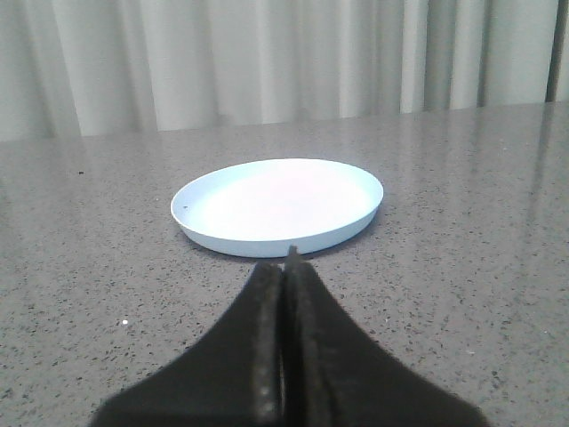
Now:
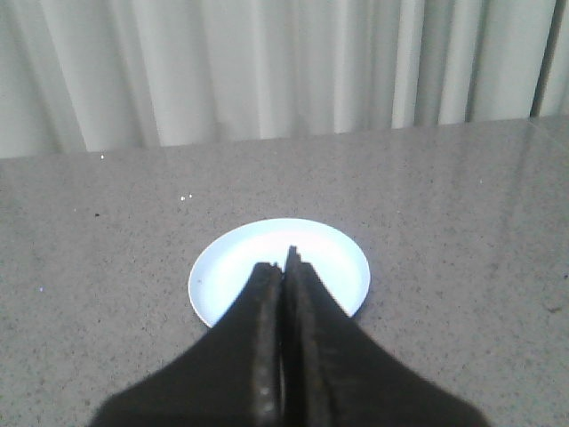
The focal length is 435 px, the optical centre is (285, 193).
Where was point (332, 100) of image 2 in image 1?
[337, 86]
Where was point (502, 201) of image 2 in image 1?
[528, 153]
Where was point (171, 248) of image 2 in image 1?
[157, 195]
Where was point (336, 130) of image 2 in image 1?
[342, 115]
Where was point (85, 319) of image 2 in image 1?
[49, 246]
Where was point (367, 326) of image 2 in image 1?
[382, 241]
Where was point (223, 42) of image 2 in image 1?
[226, 22]
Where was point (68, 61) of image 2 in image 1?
[68, 39]
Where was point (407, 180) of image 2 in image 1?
[420, 144]
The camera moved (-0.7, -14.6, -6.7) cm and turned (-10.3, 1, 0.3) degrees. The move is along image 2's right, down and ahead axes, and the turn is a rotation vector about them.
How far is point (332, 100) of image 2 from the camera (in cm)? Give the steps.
Same point in image 1: (337, 86)
Lens distortion: small
Without the rotation = (337, 86) rotated by (10.3, -1, -0.3) degrees = (332, -2)
Disparity in y = -2 - 100 = -102 px
Pixels from centre = -2 - 193 = -195 px
Depth = (focal length · move down - pixels from centre · move ahead) / disparity = (435 · (-14.6) - (-195) · (-6.7)) / (-102) = (-6351 - 1306.5) / (-102) = -7657.5 / (-102) = 75.1 cm
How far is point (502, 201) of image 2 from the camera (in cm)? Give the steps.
Same point in image 1: (528, 153)
Lens distortion: small
Without the rotation = (528, 153) rotated by (10.3, -1, -0.3) degrees = (526, 71)
Disparity in y = 71 - 201 = -130 px
Pixels from centre = 71 - 193 = -122 px
Depth = (focal length · move down - pixels from centre · move ahead) / disparity = (435 · (-14.6) - (-122) · (-6.7)) / (-130) = (-6351 - 817.4) / (-130) = -7168.4 / (-130) = 55.1 cm
